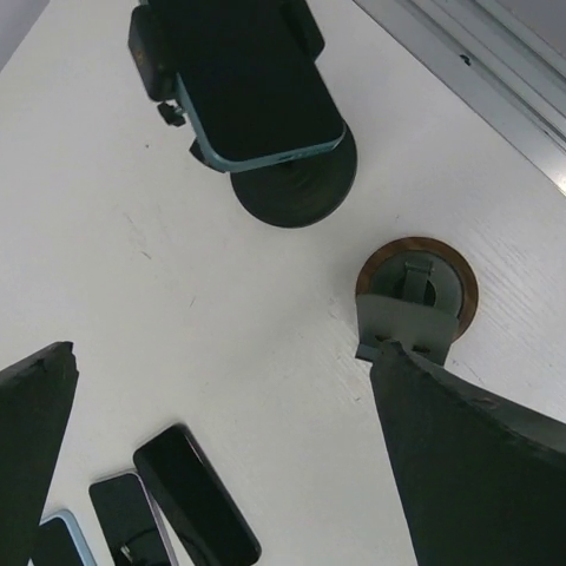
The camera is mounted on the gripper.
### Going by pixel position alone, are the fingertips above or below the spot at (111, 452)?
Above.

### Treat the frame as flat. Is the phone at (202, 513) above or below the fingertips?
Below.

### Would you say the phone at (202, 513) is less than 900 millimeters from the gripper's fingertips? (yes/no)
Yes.

